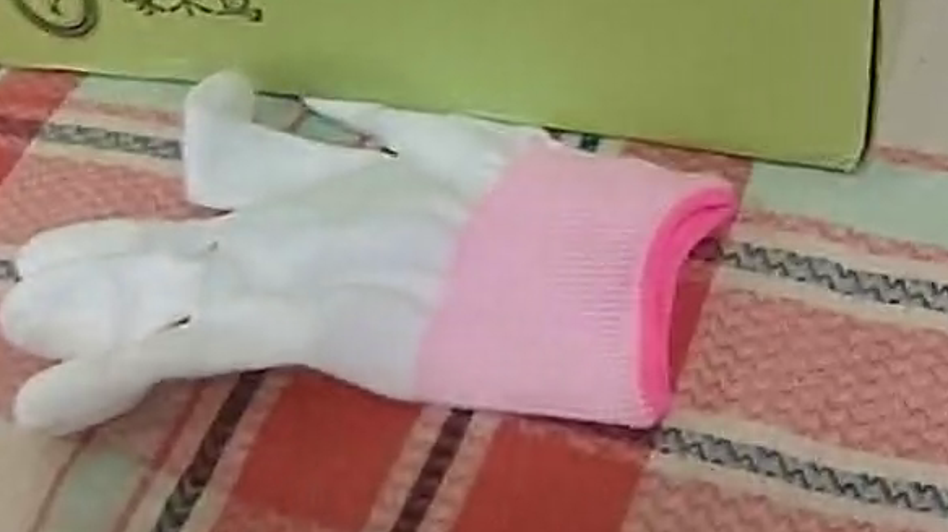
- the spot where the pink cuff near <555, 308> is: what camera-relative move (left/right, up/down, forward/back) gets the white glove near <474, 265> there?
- 1.8 cm to the right, then 1.0 cm down, then 1.0 cm back.
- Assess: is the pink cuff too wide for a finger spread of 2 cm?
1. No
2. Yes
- 2.
